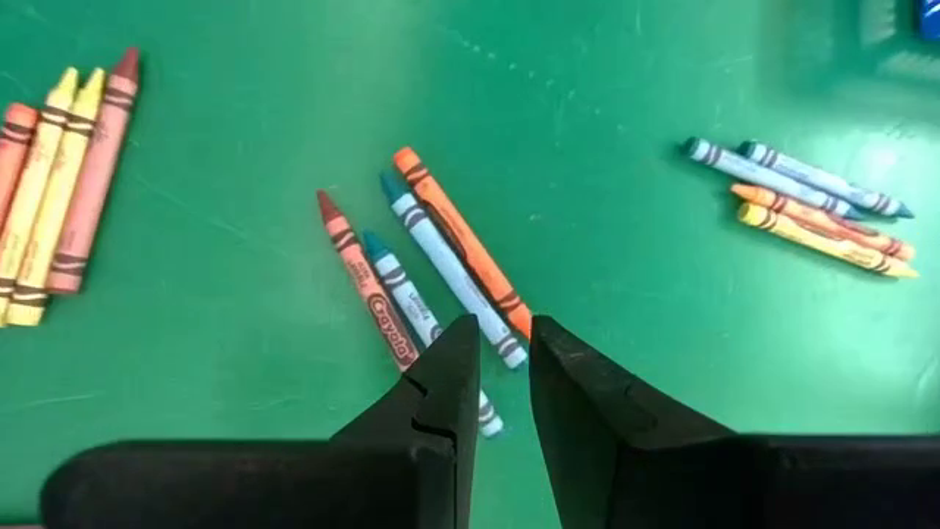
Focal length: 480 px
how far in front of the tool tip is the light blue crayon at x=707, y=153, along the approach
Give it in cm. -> 11.2 cm
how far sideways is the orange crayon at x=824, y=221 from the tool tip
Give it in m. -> 0.149 m right
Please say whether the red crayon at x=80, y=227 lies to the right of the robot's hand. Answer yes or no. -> no
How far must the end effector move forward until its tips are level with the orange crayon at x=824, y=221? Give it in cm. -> 10.8 cm
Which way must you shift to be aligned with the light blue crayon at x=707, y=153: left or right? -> right
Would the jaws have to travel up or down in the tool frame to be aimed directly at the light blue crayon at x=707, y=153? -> up
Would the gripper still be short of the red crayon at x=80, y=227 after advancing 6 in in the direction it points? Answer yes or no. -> no
